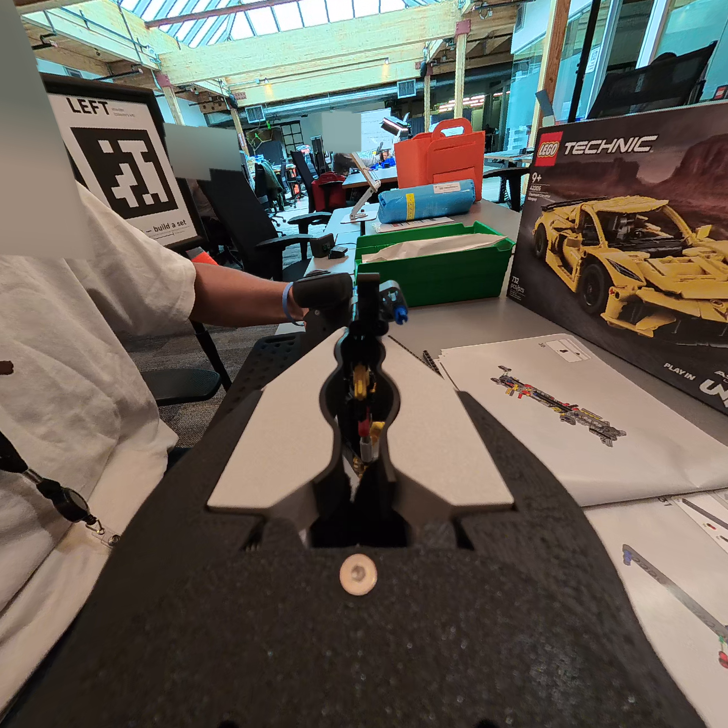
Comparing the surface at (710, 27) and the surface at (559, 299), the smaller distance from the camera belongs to the surface at (559, 299).
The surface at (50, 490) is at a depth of 26 cm.
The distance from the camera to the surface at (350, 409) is 14 cm.
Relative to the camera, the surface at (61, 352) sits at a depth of 30 cm.
